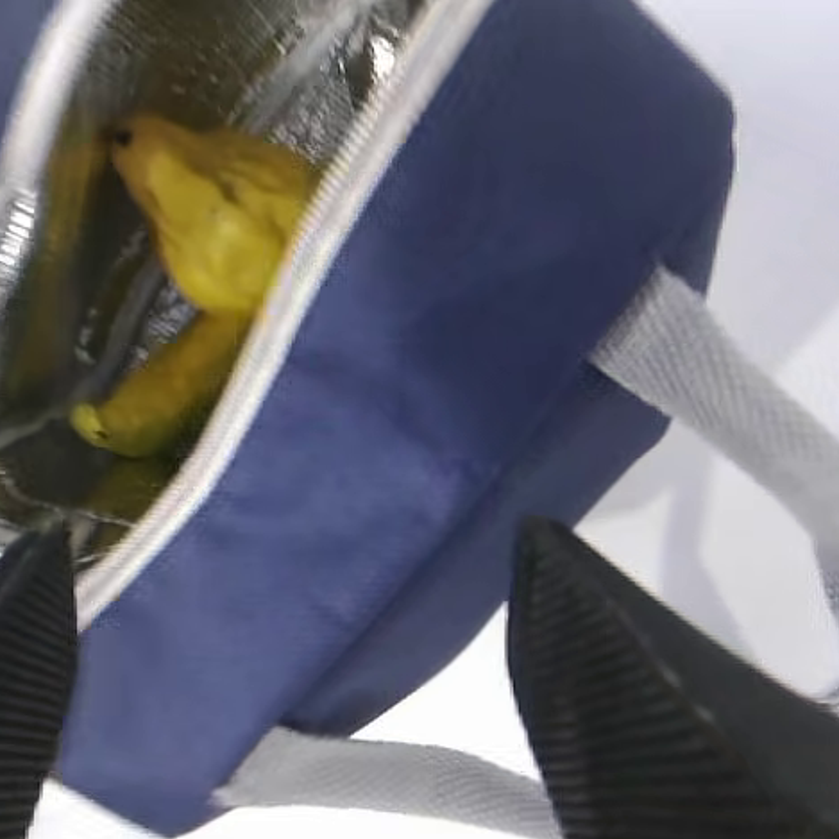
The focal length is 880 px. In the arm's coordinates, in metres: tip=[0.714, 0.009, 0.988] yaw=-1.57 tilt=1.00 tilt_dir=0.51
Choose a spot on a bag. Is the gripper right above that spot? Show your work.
Bag: pixel (535, 156)
Spot straight below the gripper: (420, 613)
Offset right in the image ≈ 0.039 m
Offset up in the image ≈ 0.060 m
Image right, in the arm's axes = (cos(yaw), sin(yaw)) = (cos(-1.57), sin(-1.57)) = (0.001, -1.000)
Image up, in the arm's axes = (-sin(yaw), cos(yaw)) = (1.000, 0.001)
Move = offset right × image right + offset up × image up = 0.039 × (0.001, -1.000) + 0.060 × (1.000, 0.001) = (0.060, -0.039) m
Target = tip + move = (0.714, 0.009) + (0.060, -0.039) = (0.774, -0.030) m
Length of the move = √(0.060² + (-0.039)²) = 0.072 m
Lined up (within 0.02 m)? 0.072 ≥ 0.02, so no
